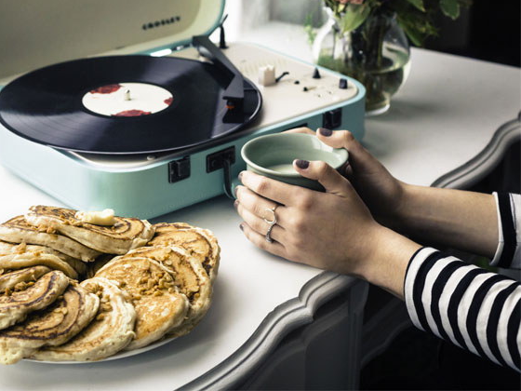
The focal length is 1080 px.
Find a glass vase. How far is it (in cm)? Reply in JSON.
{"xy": [366, 55], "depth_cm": 133.9}
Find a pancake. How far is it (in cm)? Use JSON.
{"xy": [93, 232], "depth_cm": 100.4}
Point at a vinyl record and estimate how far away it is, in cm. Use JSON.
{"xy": [125, 105], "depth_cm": 120.5}
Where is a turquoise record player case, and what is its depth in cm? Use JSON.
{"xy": [101, 1], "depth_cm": 138.8}
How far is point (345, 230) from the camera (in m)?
1.04
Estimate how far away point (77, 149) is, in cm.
109.2
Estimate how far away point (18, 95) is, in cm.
120.5
